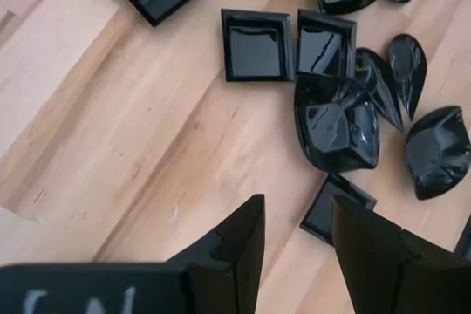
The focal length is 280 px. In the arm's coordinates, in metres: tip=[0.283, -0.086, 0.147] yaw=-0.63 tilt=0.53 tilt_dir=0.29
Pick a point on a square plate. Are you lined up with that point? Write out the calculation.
Square plate: pixel (321, 208)
Going straight down, the gripper lands at: (228, 192)
Gap right in the picture ≈ 0.087 m
Gap up in the picture ≈ -0.018 m
Picture right, in the arm's axes = (cos(yaw), sin(yaw)) = (cos(-0.63), sin(-0.63)) = (0.808, -0.589)
Picture up, in the arm's axes = (-sin(yaw), cos(yaw)) = (0.589, 0.808)
Move = gap right × picture right + gap up × picture up = 0.087 × (0.808, -0.589) + (-0.018) × (0.589, 0.808) = (0.060, -0.066) m
Target = tip + move = (0.283, -0.086) + (0.060, -0.066) = (0.343, -0.152) m
Distance to move = √(0.060² + (-0.066)²) = 0.089 m
Lined up (within 0.02 m)? 0.089 ≥ 0.02, so no
